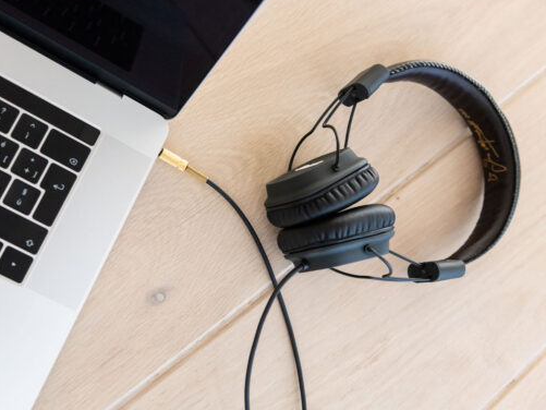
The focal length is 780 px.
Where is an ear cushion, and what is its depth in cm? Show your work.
Location: (338, 228)
Opposite edges: (278, 244), (393, 214)
Apparent span = sqrt((393 - 278)^2 + (244 - 214)^2) = 119 px
Real span: about 6.7 cm
Depth = focal length * real span / apparent span = 780 * 6.7 / 119 = 43.9 cm
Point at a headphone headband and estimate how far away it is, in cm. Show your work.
Location: (481, 131)
Opposite edges: (409, 61), (511, 216)
Apparent span = sqrt((511 - 409)^2 + (216 - 61)^2) = 186 px
Real span: about 12.0 cm
Depth = focal length * real span / apparent span = 780 * 12.0 / 186 = 50.3 cm
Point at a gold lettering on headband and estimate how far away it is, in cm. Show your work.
Location: (488, 149)
Opposite edges: (463, 109), (498, 180)
Apparent span = sqrt((498 - 463)^2 + (180 - 109)^2) = 79 px
Real span: about 5.2 cm
Depth = focal length * real span / apparent span = 780 * 5.2 / 79 = 51.3 cm
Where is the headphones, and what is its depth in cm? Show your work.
Location: (354, 179)
Opposite edges: (278, 238), (509, 127)
Apparent span = sqrt((509 - 278)^2 + (238 - 127)^2) = 256 px
Real span: about 14.9 cm
Depth = focal length * real span / apparent span = 780 * 14.9 / 256 = 45.4 cm
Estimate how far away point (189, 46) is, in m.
0.39
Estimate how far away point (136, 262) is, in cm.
45.4
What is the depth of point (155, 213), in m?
0.46
